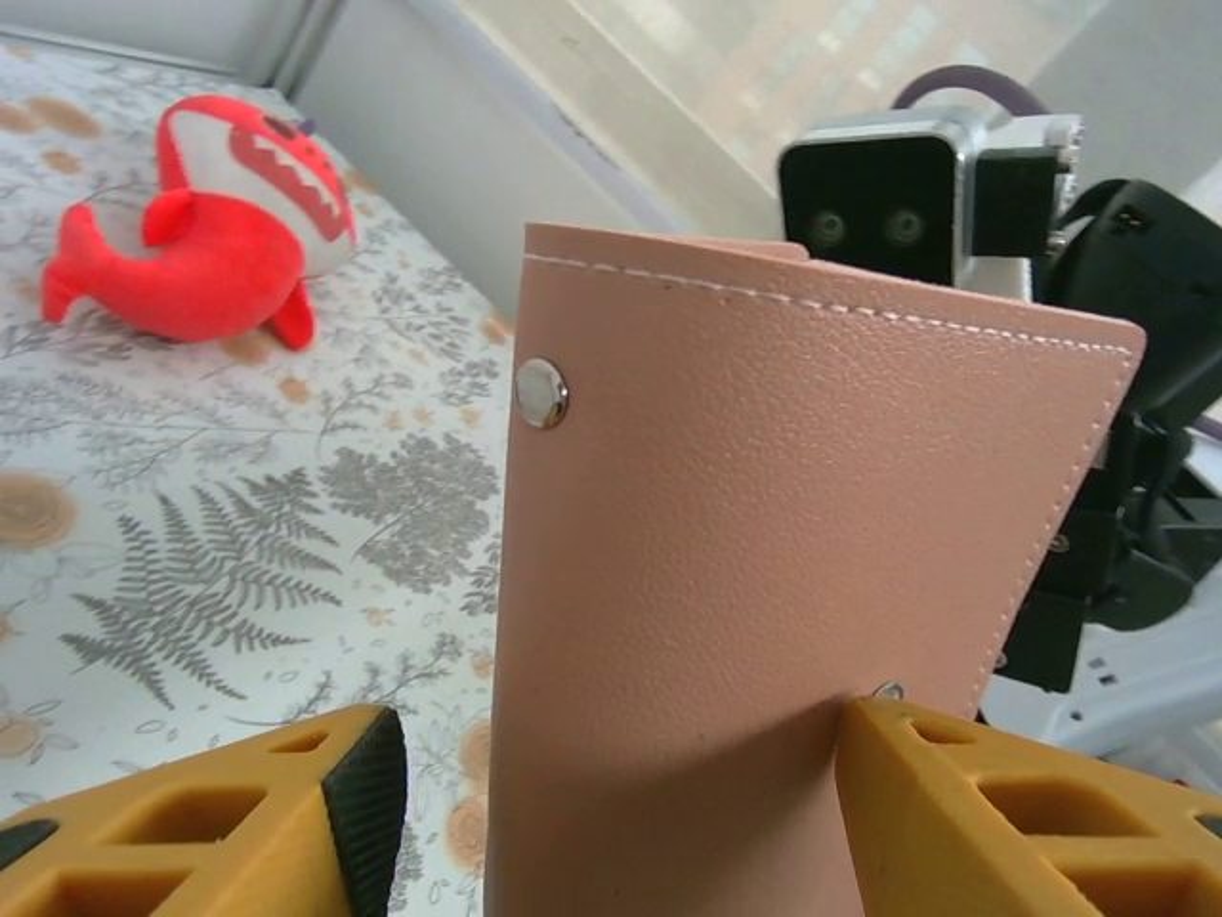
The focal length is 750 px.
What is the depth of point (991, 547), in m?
0.090
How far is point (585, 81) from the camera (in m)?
0.717
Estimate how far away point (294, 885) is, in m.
0.066
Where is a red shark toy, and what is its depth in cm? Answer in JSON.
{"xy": [249, 218], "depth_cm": 42.8}
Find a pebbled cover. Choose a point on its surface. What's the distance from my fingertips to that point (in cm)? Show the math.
Where the fingertips would meet: at (618, 739), depth ≈ 9.3 cm
Pebbled cover: at (791, 505), depth ≈ 7.9 cm
Forward = object depth − fingertip depth = 7.9 − 9.3 = -1.4 cm
Right of the fingertips ≈ 1.8 cm
Down from the fingertips ≈ -3.0 cm
Straight-line distance = √(forward² + right² + down²) = √((-1.4)² + 1.8² + (-3.0)²) = 3.8 cm
